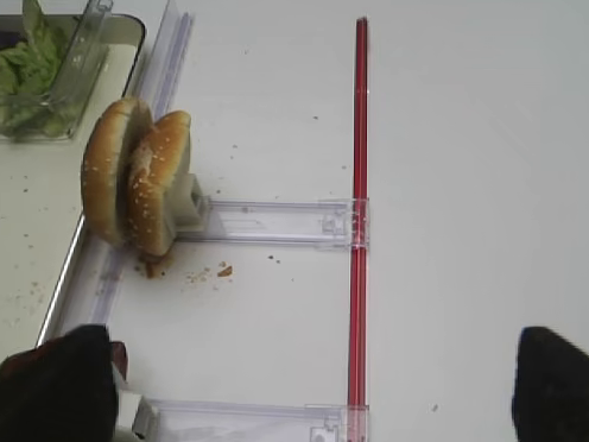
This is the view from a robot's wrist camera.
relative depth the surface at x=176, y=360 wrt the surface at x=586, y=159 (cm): -6.8
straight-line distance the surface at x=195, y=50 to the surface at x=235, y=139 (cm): 11.7
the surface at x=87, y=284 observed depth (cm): 39.0
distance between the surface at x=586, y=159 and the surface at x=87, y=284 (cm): 36.4
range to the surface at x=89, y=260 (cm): 39.9
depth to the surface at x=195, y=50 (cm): 52.1
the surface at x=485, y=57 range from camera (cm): 49.5
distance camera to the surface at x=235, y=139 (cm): 45.8
